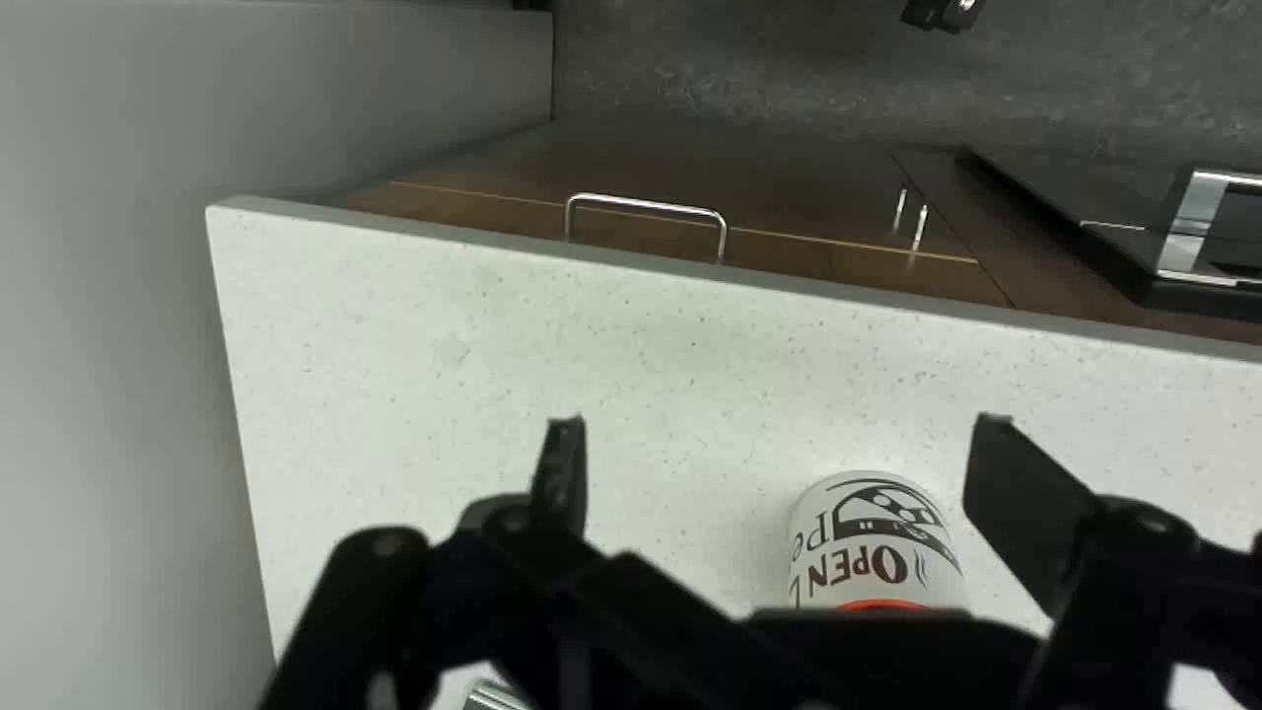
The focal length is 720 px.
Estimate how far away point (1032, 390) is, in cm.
34.5
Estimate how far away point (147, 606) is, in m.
0.486
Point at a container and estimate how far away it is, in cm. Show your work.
Pixel: (873, 542)
Endpoints: (789, 539), (950, 539)
Apparent size = 950 - 789 = 161 px
Physical size ≈ 7.6 cm
Depth = focal length · physical size / apparent size = 720 · 7.6 / 161 = 34.0 cm
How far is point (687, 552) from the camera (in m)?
0.425
